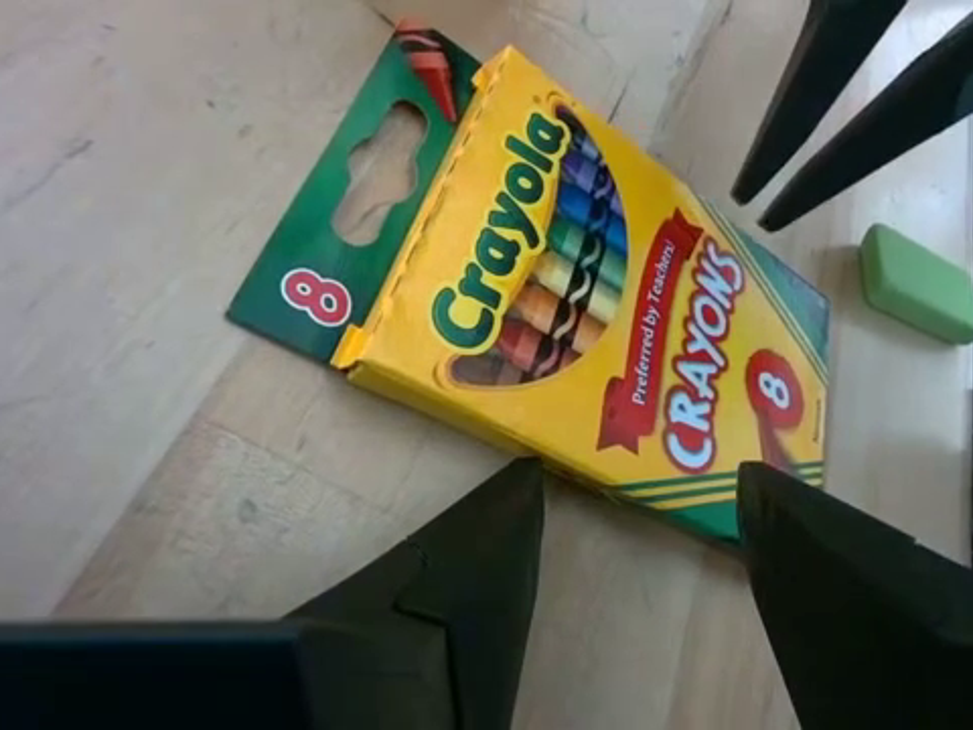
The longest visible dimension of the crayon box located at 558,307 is 11.2cm.
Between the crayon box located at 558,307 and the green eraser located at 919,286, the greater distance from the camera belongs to the green eraser.
